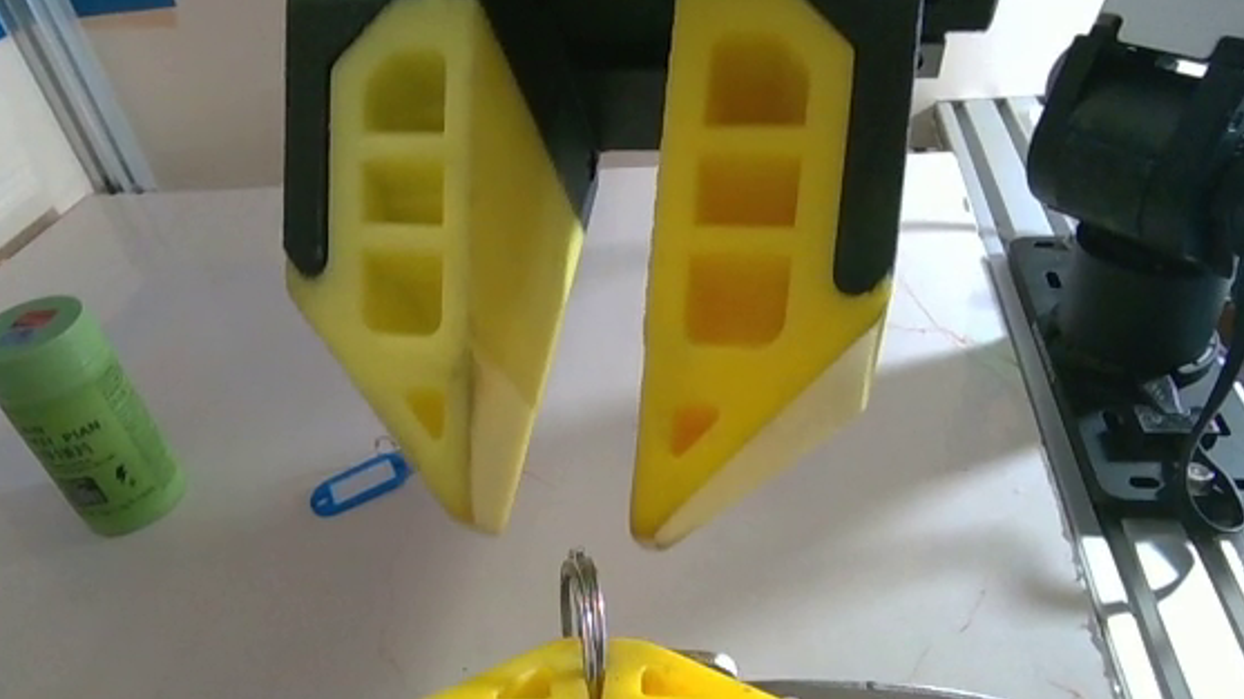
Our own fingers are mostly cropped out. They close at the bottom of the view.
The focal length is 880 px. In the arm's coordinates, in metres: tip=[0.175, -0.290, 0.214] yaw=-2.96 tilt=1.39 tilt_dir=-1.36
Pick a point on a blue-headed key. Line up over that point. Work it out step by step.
Blue-headed key: pixel (356, 485)
Where the gripper would land: below the image
Gap right in the image ≈ -0.144 m
Gap up in the image ≈ 0.247 m
Image right, in the arm's axes = (cos(yaw), sin(yaw)) = (cos(-2.96), sin(-2.96)) = (-0.984, -0.181)
Image up, in the arm's axes = (-sin(yaw), cos(yaw)) = (0.181, -0.984)
Move = gap right × image right + gap up × image up = -0.144 × (-0.984, -0.181) + 0.247 × (0.181, -0.984) = (0.186, -0.217) m
New position = tip + move = (0.175, -0.290) + (0.186, -0.217) = (0.361, -0.507) m
Distance to move = √(0.186² + (-0.217)²) = 0.286 m
Lined up to begin with (within 0.02 m)? 0.286 ≥ 0.02, so no
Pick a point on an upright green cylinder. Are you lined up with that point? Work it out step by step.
Upright green cylinder: pixel (77, 414)
Where the gripper would land: below the image
Gap right in the image ≈ -0.244 m
Gap up in the image ≈ 0.235 m
Image right, in the arm's axes = (cos(yaw), sin(yaw)) = (cos(-2.96), sin(-2.96)) = (-0.984, -0.181)
Image up, in the arm's axes = (-sin(yaw), cos(yaw)) = (0.181, -0.984)
Move = gap right × image right + gap up × image up = -0.244 × (-0.984, -0.181) + 0.235 × (0.181, -0.984) = (0.283, -0.187) m
New position = tip + move = (0.175, -0.290) + (0.283, -0.187) = (0.458, -0.477) m
Distance to move = √(0.283² + (-0.187)²) = 0.339 m
Lined up (within 0.02 m)? 0.339 ≥ 0.02, so no
